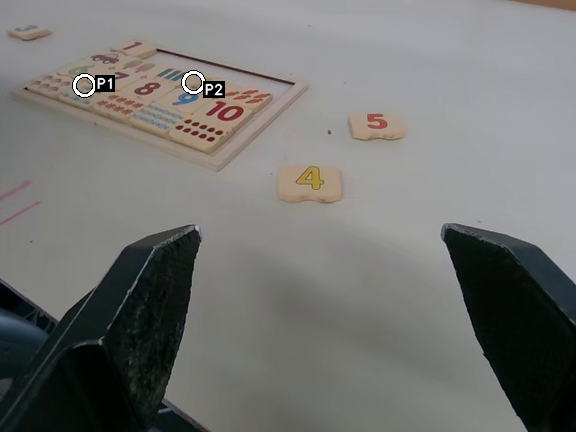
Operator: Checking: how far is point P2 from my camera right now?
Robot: 30.7 cm
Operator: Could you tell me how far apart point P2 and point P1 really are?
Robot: 9.2 cm
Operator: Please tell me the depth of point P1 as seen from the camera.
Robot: 29.6 cm
